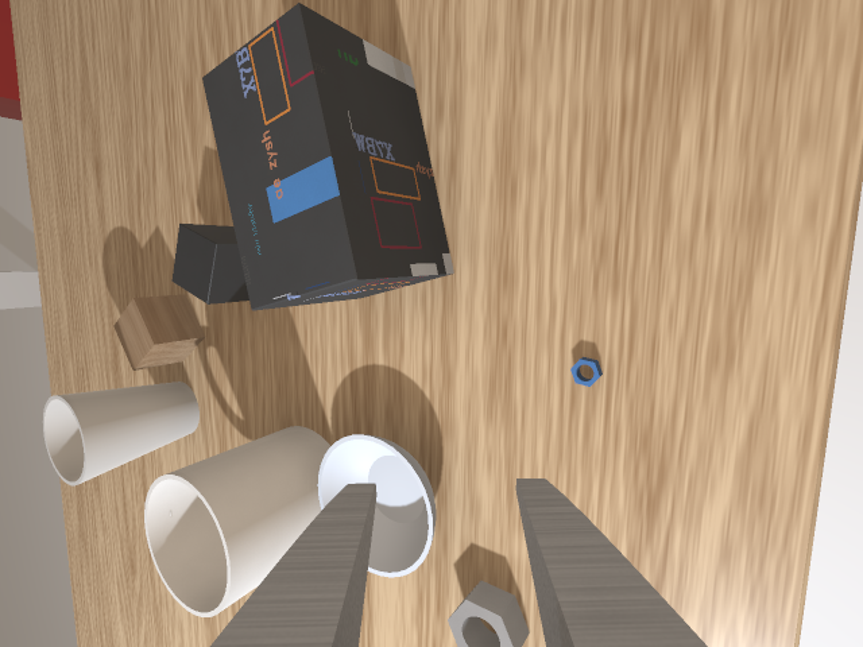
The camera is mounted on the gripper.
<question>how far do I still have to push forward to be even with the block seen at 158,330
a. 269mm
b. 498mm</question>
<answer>a.</answer>
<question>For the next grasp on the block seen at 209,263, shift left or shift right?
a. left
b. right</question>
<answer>a.</answer>
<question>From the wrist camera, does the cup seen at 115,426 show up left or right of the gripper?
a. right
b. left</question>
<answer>b.</answer>
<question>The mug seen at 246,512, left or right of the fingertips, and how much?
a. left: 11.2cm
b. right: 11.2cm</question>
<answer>a.</answer>
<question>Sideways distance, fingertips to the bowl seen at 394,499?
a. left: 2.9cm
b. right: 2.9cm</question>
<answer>a.</answer>
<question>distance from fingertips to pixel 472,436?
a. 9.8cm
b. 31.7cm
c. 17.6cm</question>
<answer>c.</answer>
